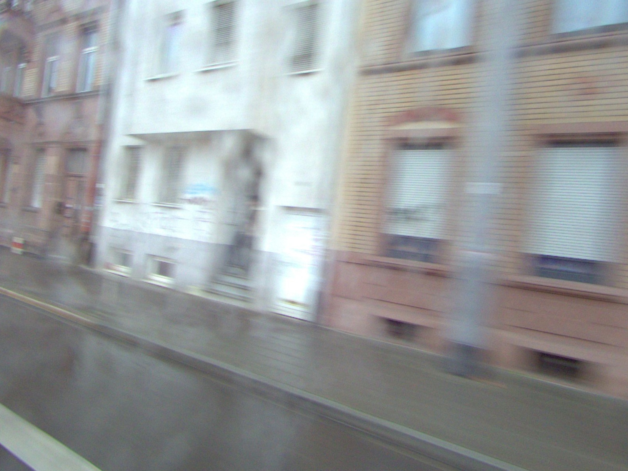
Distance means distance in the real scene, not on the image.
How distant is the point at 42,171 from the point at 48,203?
5.32 feet

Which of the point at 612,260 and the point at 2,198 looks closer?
the point at 612,260

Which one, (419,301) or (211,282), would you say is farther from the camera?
(211,282)

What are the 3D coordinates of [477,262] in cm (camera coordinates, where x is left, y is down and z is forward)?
(-211, 34, 502)

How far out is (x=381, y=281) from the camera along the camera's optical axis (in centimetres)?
660

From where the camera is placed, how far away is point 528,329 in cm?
554

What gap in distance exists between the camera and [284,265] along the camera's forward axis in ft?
25.5

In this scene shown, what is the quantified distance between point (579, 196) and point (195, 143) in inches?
298

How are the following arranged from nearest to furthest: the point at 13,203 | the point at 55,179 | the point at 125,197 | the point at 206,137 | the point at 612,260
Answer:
the point at 612,260
the point at 206,137
the point at 125,197
the point at 55,179
the point at 13,203

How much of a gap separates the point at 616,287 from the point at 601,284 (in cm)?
31

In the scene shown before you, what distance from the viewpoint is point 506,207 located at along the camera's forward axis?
19.0 feet

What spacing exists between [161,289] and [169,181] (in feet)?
8.55

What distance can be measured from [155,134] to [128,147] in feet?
6.45

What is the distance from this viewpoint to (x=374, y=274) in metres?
6.68

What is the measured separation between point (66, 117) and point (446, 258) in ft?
39.6

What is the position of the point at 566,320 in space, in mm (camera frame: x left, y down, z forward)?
(-3437, 1114, 5296)

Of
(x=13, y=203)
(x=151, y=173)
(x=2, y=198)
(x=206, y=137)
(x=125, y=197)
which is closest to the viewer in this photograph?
(x=206, y=137)

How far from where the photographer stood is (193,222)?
8887 mm

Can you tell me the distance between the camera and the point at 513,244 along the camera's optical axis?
224 inches

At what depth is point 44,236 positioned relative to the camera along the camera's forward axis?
12.0m

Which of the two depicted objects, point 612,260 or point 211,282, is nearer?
point 612,260

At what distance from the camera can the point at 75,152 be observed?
12.1 meters

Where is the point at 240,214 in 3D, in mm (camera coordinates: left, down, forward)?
(1765, -491, 9272)
